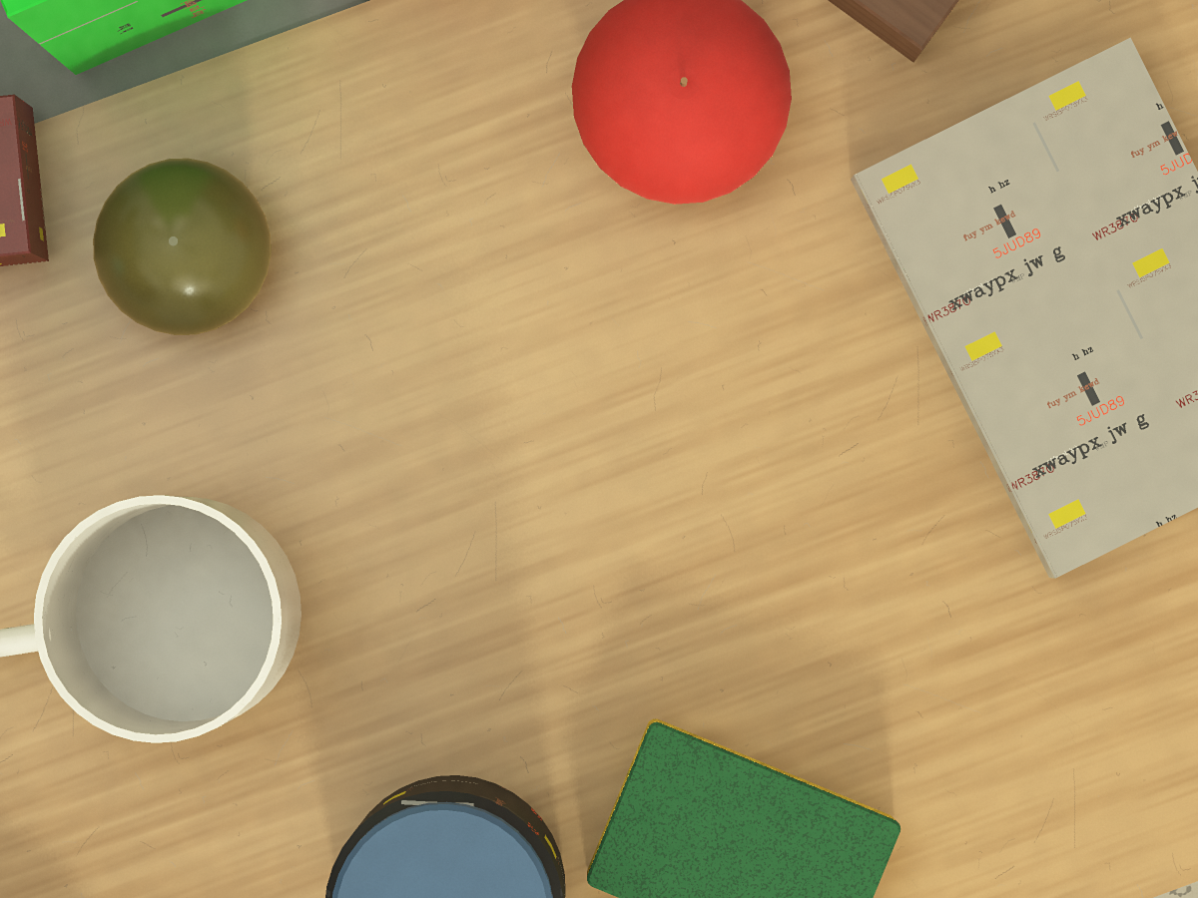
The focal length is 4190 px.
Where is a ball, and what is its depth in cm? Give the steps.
Location: (182, 246)
Endpoints: (93, 246), (270, 246)
Size in the image = 270 - 93 = 177 px
Actual size ≈ 6.6 cm
Distance = focal length * actual size / size in the image = 4190 * 6.6 / 177 = 156.2 cm
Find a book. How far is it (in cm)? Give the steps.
Location: (1061, 296)
Endpoints: (990, 108), (1191, 510)
Size in the image = sqrt((1191 - 990)^2 + (510 - 108)^2) = 449 px
Actual size ≈ 17.1 cm
Distance = focal length * actual size / size in the image = 4190 * 17.1 / 449 = 159.6 cm
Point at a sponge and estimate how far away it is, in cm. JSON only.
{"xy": [733, 829], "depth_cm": 157.3}
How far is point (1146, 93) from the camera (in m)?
1.589
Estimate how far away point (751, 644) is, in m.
1.607
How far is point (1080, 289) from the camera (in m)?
1.588
